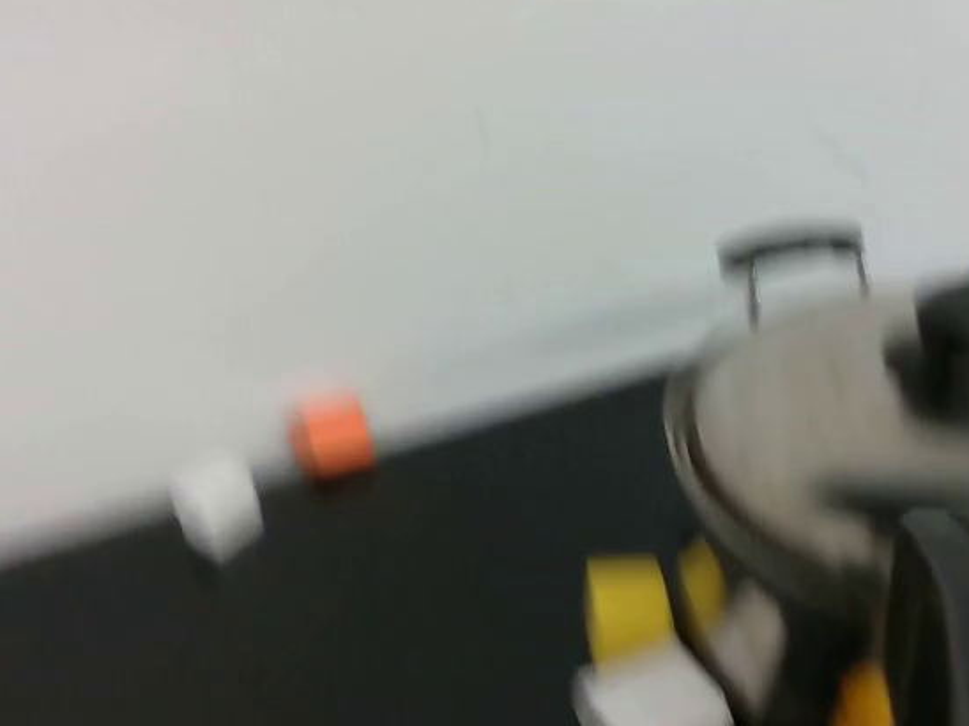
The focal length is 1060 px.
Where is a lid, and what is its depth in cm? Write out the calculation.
Position in the image: (869, 407)
Edge pixels: (827, 607), (947, 295)
Apparent size = sqrt((947 - 827)^2 + (607 - 295)^2) = 334 px
Physical size: about 13.5 cm
Distance = focal length * physical size / apparent size = 1060 * 13.5 / 334 = 42.8 cm
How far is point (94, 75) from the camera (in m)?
0.520
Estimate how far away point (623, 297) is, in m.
0.719
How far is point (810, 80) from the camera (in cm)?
70.3
